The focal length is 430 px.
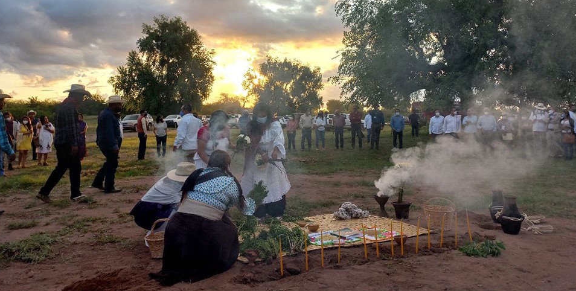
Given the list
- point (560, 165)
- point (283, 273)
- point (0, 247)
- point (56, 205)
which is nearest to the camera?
point (283, 273)

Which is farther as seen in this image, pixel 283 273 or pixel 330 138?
pixel 330 138

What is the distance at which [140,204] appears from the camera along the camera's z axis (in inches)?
229

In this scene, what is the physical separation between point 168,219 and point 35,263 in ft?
5.55

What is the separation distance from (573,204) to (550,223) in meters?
1.81

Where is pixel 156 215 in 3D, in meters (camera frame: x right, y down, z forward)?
(-1.80, 0.95, 5.84)

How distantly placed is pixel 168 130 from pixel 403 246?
116ft

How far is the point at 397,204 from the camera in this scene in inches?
277

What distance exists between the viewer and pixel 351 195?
9355mm

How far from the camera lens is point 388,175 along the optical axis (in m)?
7.62

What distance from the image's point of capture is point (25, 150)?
1443cm

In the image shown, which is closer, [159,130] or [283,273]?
[283,273]

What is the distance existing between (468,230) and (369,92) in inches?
535

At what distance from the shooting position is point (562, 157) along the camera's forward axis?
1556cm

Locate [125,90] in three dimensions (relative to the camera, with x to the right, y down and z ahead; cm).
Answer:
(-1825, -622, 4807)

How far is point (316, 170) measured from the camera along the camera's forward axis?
13.6 metres

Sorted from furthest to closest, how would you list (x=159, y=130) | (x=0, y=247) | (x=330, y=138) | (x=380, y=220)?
(x=330, y=138) > (x=159, y=130) > (x=380, y=220) > (x=0, y=247)

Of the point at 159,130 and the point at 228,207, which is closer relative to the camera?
the point at 228,207

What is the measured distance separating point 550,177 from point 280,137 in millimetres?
8613

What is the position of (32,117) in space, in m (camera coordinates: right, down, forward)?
(-8.97, -0.99, 15.03)

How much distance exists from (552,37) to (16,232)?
55.7ft

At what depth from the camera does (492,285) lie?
4.33 m

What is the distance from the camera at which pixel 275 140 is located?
7013 millimetres
